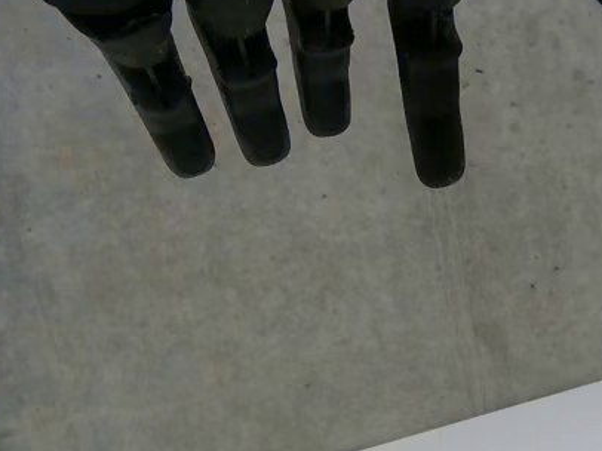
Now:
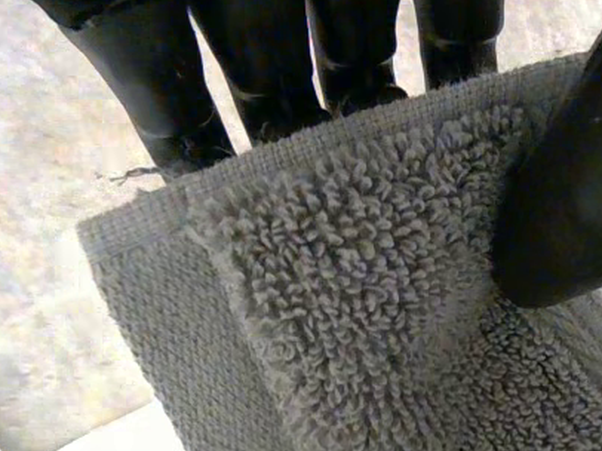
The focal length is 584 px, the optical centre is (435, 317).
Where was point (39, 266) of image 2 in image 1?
[79, 389]
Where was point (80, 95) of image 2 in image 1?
[141, 261]
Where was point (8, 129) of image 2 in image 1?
[79, 281]
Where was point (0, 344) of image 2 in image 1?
[35, 446]
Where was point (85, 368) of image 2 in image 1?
out of view
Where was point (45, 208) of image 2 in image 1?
[94, 344]
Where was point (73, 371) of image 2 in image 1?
out of view
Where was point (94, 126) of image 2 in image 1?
[146, 286]
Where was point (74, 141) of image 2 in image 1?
[128, 295]
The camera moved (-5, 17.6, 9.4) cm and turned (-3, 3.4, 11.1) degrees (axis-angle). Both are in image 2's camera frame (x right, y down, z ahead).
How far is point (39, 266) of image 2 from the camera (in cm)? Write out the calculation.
Match in image 1: (79, 389)
Lens distortion: small
Without the rotation = (79, 389) rotated by (3, -3.4, -11.1) degrees = (52, 433)
Parallax in y = 433 − 266 = 167 px
Pixels from centre = 433 − 317 = 116 px
Depth = (focal length × move down − pixels from centre × move ahead) ÷ parallax = (584 × 17.6 − 116 × 9.4) ÷ 167 = (10278.4 − 1090.4) ÷ 167 = 9188 ÷ 167 = 55.0 cm
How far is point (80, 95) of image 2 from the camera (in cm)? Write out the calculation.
Match in image 1: (141, 261)
Lens distortion: small
Without the rotation = (141, 261) rotated by (3, -3.4, -11.1) degrees = (87, 291)
Parallax in y = 291 − 95 = 196 px
Pixels from centre = 291 − 317 = -26 px
Depth = (focal length × move down − pixels from centre × move ahead) ÷ parallax = (584 × 17.6 − (-26) × 9.4) ÷ 196 = (10278.4 − (-244.4)) ÷ 196 = 10522.8 ÷ 196 = 53.7 cm
